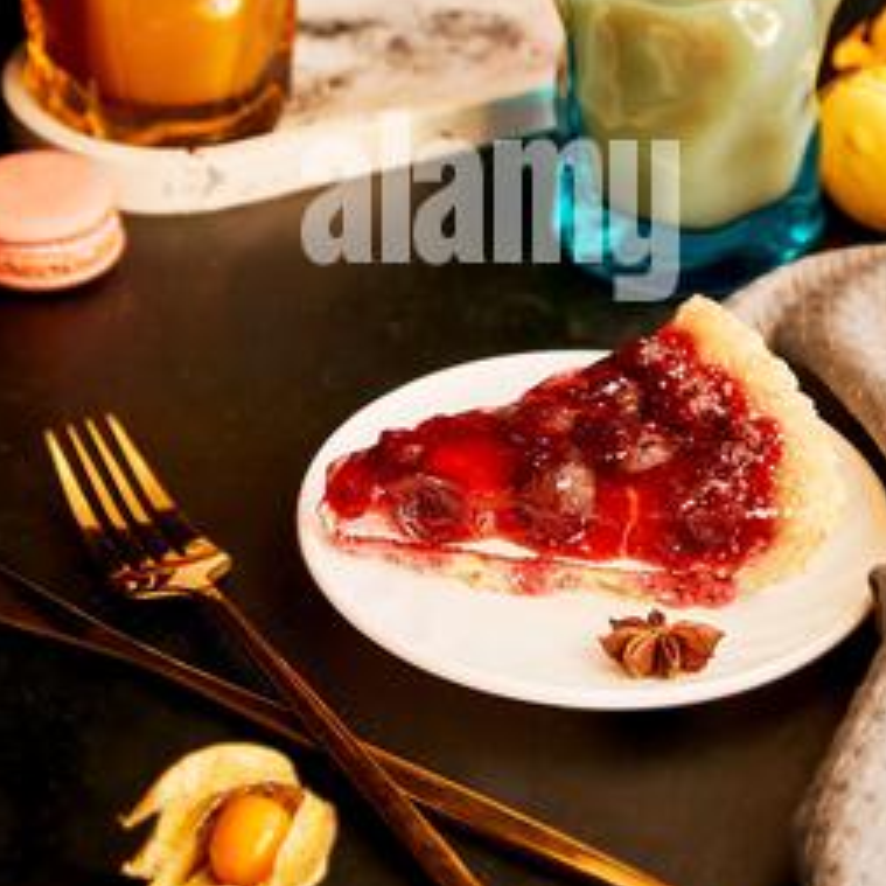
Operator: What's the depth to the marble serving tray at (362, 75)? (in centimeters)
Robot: 116.8 centimeters
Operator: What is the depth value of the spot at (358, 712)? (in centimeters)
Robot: 92.8 centimeters
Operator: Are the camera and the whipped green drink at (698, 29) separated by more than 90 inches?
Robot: No
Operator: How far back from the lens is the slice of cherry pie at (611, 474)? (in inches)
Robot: 37.8 inches
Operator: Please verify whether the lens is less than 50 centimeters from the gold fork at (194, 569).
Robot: No
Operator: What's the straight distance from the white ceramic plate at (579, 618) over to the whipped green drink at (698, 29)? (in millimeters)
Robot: 180 millimeters
